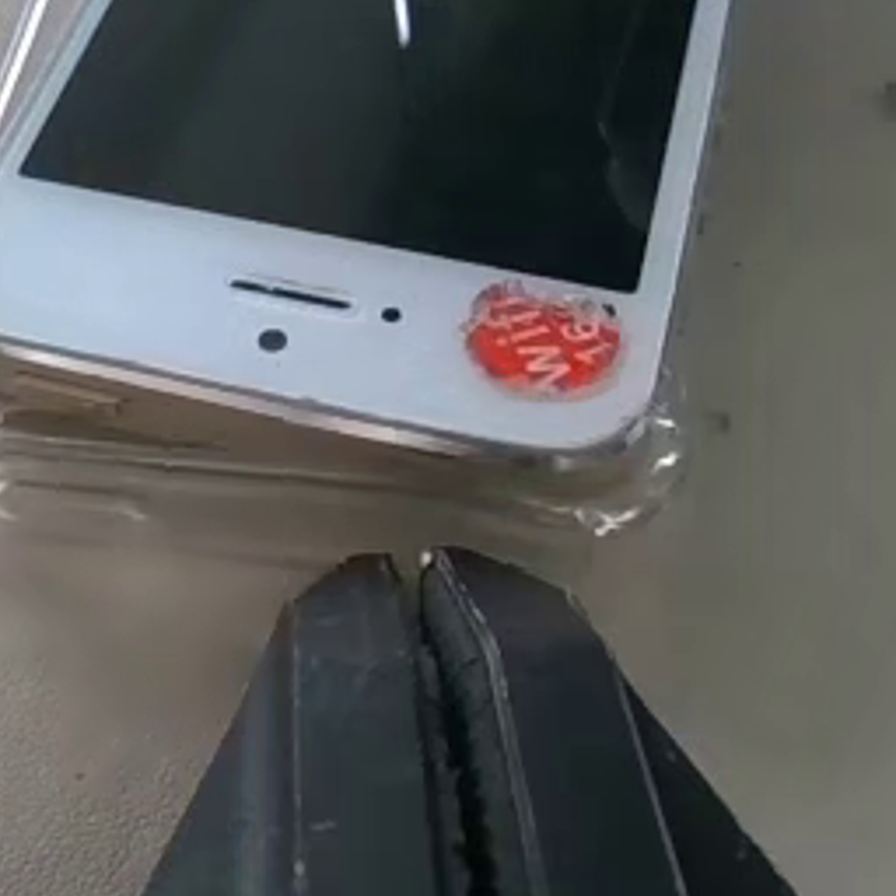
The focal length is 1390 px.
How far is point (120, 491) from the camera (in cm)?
10.5
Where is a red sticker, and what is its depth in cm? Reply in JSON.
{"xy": [551, 348], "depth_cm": 10.2}
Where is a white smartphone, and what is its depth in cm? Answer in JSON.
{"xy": [194, 197], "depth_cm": 10.9}
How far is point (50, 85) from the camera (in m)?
0.12
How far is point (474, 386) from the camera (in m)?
0.10
